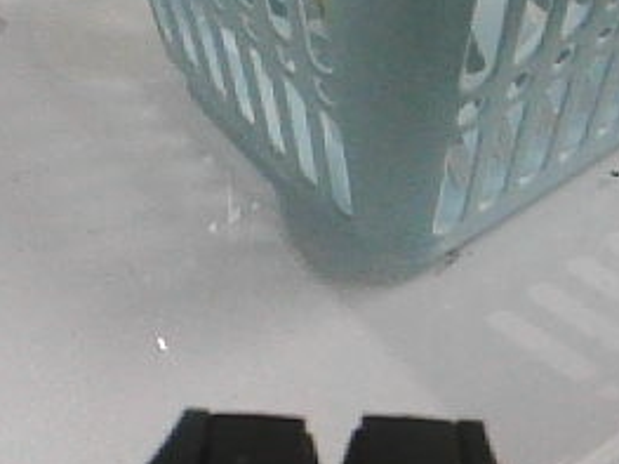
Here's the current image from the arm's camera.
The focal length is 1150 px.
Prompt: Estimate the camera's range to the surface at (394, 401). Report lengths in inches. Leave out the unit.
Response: 15

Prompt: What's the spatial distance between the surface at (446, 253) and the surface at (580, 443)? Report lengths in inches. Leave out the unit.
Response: 3

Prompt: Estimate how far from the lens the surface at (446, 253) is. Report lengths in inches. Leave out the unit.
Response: 16

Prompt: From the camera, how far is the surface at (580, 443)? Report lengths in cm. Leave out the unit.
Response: 38

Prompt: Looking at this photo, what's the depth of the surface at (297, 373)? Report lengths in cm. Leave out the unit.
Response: 40

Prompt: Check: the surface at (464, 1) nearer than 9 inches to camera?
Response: Nope

